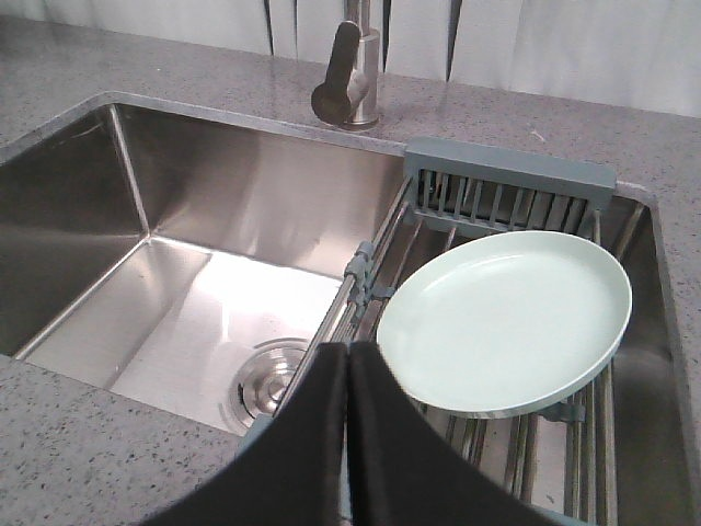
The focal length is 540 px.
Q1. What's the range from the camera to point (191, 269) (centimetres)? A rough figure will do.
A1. 70 cm

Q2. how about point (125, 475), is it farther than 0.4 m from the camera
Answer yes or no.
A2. no

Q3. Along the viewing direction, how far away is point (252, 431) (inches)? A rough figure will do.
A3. 11 in

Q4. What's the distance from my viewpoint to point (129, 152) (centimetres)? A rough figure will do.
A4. 67 cm

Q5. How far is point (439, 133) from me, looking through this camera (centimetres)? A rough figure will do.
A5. 56 cm

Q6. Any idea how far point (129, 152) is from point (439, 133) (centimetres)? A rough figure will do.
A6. 38 cm

